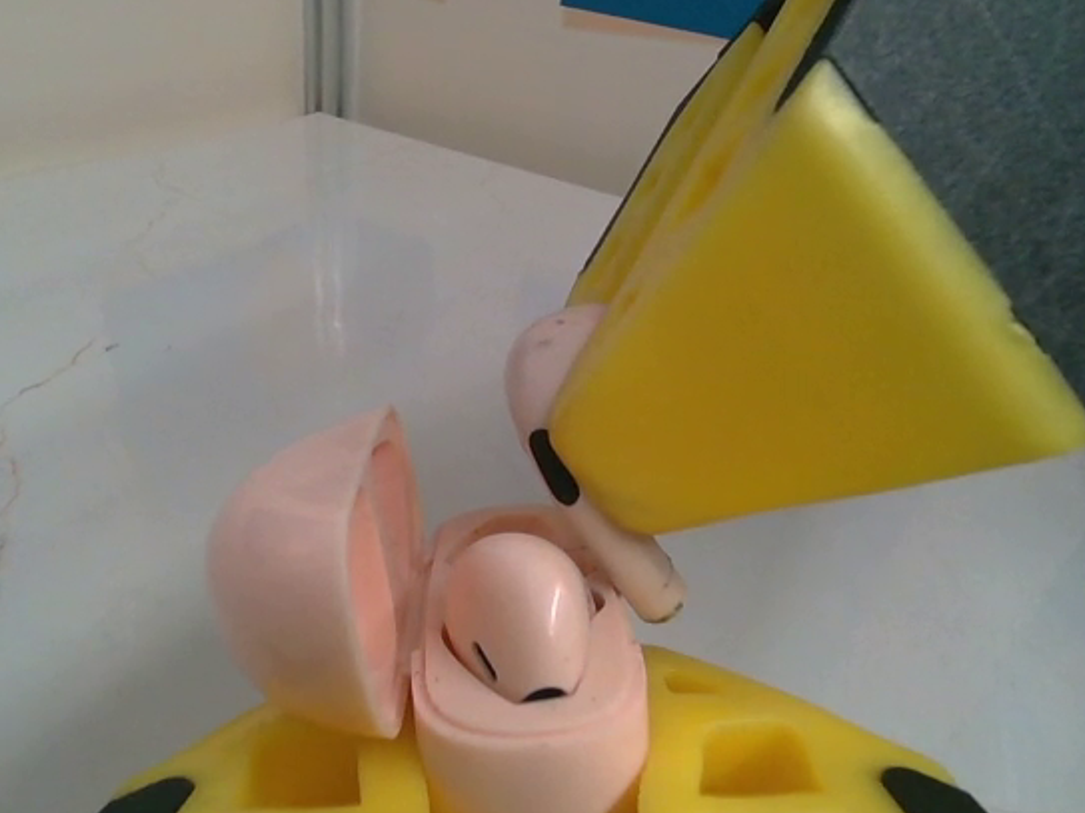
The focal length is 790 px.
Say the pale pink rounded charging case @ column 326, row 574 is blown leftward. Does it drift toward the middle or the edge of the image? the edge
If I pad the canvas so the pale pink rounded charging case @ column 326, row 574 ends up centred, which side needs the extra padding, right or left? left
